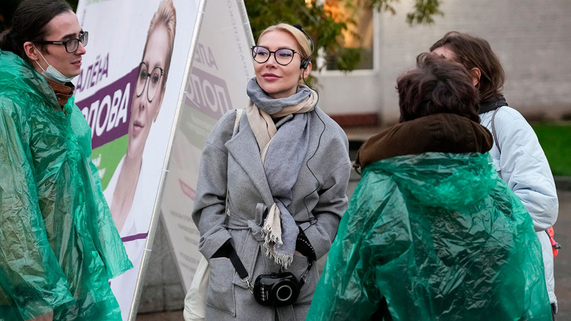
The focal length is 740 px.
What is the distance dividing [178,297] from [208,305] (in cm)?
270

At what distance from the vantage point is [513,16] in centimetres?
1741

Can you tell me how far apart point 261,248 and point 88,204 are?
674mm

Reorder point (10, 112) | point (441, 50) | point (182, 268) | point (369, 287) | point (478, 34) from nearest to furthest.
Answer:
point (369, 287), point (10, 112), point (441, 50), point (182, 268), point (478, 34)

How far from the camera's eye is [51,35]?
107 inches

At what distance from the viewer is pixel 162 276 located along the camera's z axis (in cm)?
549

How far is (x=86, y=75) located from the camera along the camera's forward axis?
4298 mm

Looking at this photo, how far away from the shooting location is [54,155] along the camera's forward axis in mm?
2601

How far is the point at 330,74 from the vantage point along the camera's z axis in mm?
16759

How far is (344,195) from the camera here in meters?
2.99

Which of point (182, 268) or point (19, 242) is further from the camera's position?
point (182, 268)

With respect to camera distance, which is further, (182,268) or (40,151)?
(182,268)

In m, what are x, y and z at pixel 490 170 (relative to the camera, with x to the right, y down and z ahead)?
(0.57, 0.03, 2.09)

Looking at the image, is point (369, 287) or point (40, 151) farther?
point (40, 151)

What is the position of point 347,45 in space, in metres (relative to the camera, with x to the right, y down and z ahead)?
(1.28, -2.36, 15.35)

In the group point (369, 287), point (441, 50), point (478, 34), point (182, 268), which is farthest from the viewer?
point (478, 34)

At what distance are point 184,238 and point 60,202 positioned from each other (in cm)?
166

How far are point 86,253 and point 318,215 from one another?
90 centimetres

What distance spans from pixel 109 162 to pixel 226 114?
111 cm

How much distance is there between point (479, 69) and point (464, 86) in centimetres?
94

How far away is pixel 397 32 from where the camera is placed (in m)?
16.6

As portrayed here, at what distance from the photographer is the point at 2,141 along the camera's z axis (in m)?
2.42

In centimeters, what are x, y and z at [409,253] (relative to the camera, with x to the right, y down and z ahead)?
(33, 25, 202)
